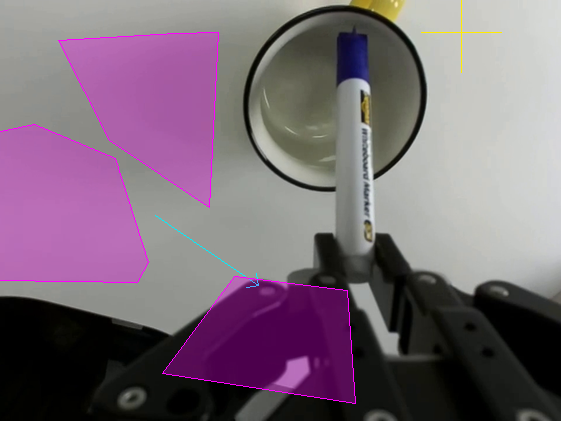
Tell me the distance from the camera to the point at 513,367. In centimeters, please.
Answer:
8.4 centimetres, roughly.
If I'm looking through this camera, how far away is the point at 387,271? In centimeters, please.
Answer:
Close to 14.2 centimetres.
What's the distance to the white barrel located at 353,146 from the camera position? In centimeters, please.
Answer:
17.7 centimetres, roughly.
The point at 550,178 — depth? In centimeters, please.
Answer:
Somewhere near 35.2 centimetres.
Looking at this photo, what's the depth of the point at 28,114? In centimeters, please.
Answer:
Around 30.2 centimetres.
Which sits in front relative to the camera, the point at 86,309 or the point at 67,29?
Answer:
Pretty sure it's the point at 67,29.
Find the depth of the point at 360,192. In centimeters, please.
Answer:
It's 16.9 centimetres away.
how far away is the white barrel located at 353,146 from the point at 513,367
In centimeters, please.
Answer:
About 11.0 centimetres apart.
